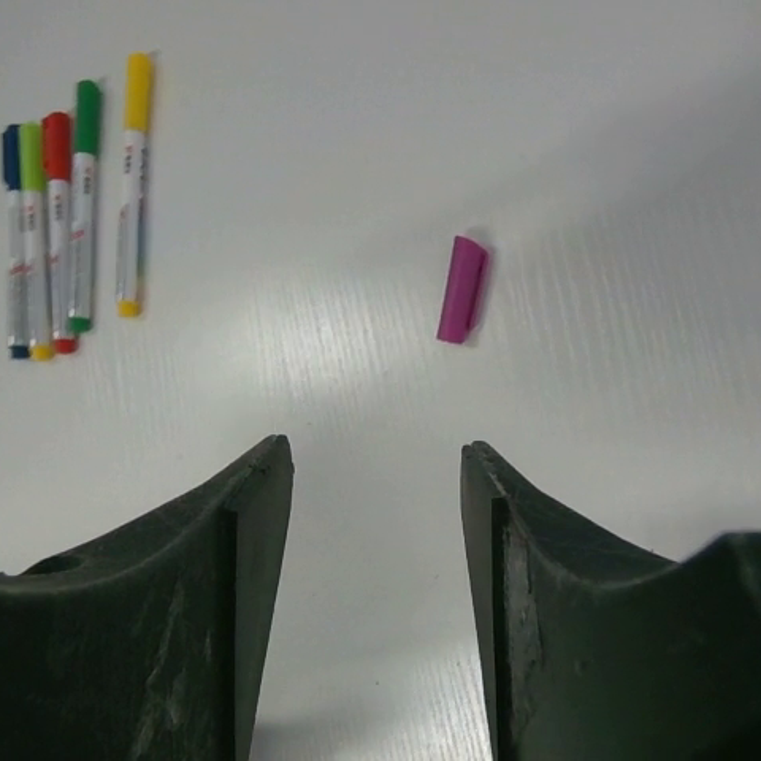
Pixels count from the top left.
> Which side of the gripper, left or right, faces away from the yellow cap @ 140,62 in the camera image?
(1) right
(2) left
1
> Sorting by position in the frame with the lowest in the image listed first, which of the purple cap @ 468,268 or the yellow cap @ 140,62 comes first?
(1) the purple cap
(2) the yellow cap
1
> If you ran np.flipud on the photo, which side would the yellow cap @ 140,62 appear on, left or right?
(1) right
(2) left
2
